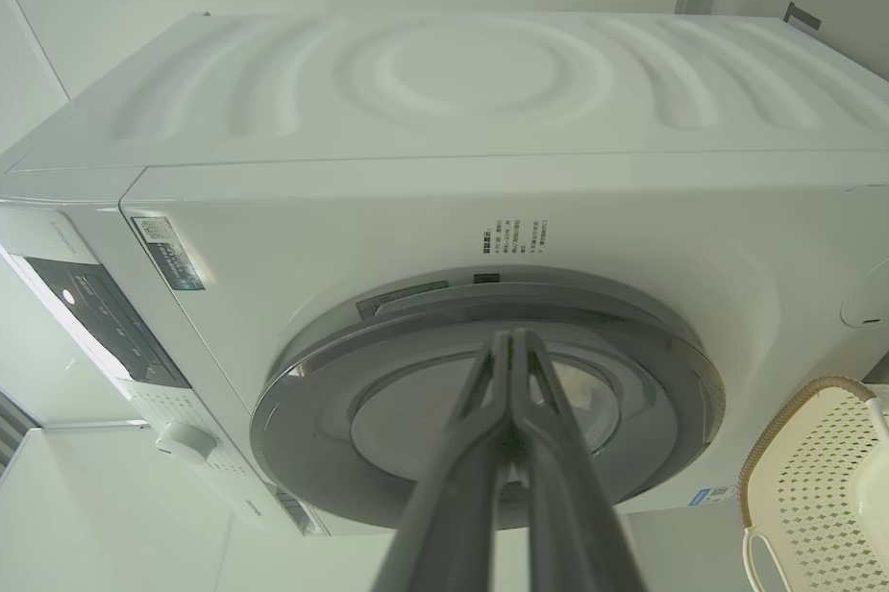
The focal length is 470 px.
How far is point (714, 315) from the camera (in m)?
0.422
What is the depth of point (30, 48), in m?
0.710
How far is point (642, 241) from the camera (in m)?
0.353
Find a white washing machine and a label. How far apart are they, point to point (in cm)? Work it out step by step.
White washing machine: at (328, 192), depth ≈ 30.5 cm
Label: at (157, 231), depth ≈ 30.5 cm
Offset in the image plane ≈ 11.6 cm
Depth offset = 30.5 − 30.5 = 0.0 cm
Distance = √(offset in the image plane² + depth offset²) = √(11.6² + 0.0²) = 11.6 cm
